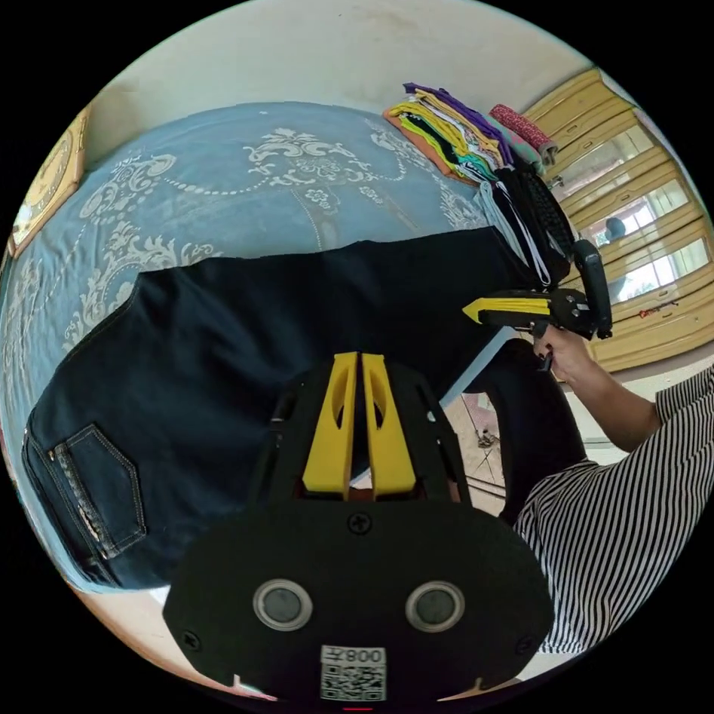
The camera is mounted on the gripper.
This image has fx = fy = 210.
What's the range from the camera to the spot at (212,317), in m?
approx. 0.215 m
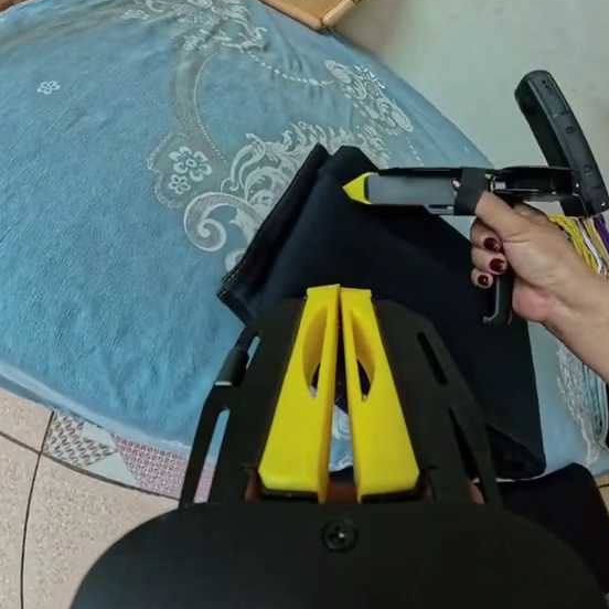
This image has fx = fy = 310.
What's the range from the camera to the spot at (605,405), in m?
approx. 0.665 m
